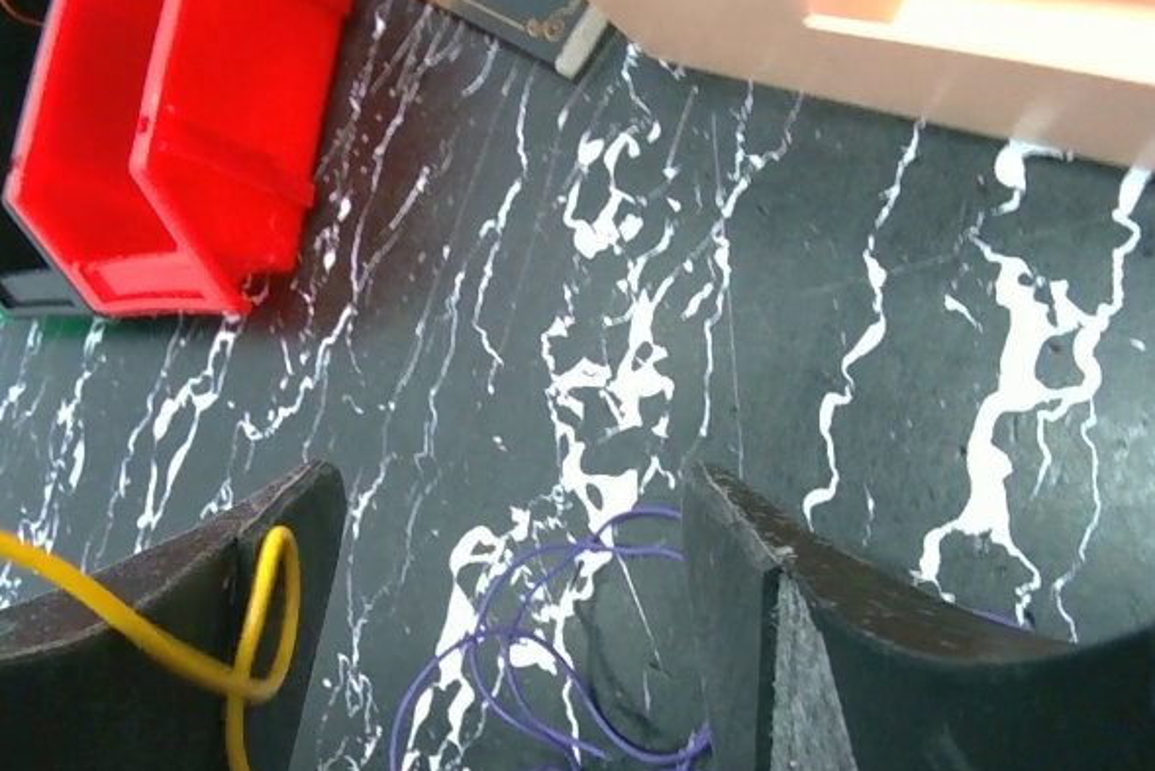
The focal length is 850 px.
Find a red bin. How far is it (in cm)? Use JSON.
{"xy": [159, 185], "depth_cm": 30.6}
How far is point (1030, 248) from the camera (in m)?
0.19
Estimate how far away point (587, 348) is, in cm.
26.1
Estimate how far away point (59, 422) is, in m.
0.48
